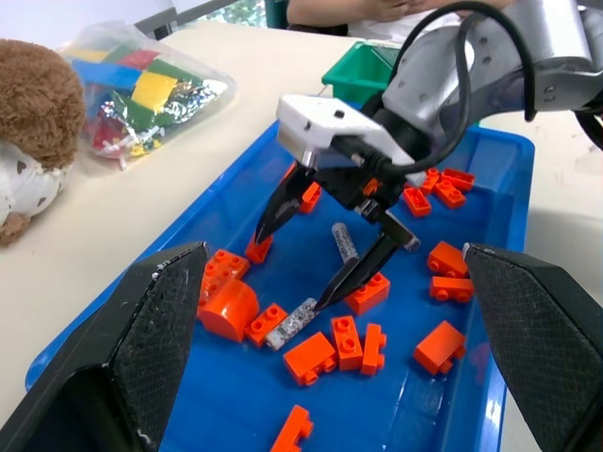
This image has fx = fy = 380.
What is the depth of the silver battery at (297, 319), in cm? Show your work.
True size ≈ 4.3 cm
Opposite edges: (269, 346), (316, 303)
Apparent size = √((316 − 269)² + (346 − 303)²) = 64 px
Distance from the camera = focal length × true size ÷ apparent size = 380 × 4.3 ÷ 64 = 25.5 cm
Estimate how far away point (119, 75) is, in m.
0.462
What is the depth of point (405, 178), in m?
0.217
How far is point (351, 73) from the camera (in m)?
0.476
